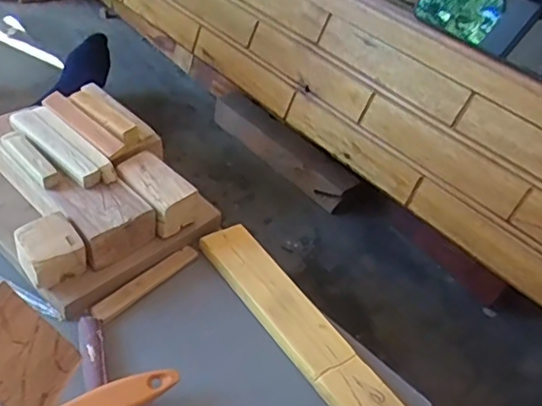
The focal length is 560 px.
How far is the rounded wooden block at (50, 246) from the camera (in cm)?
39.9
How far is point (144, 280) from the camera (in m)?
0.428
